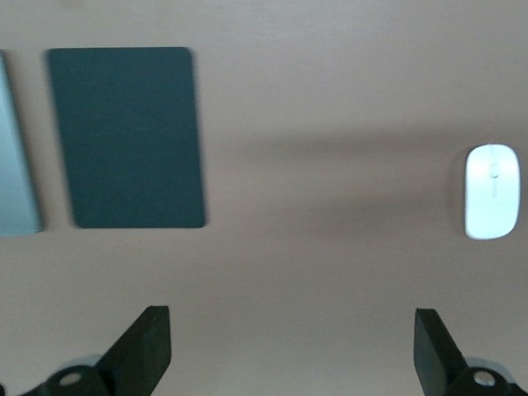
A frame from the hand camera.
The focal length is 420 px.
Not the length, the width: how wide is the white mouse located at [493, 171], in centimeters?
6.0 cm.
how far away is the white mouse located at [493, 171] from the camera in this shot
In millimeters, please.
459 mm.
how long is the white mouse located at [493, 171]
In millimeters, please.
110 mm.
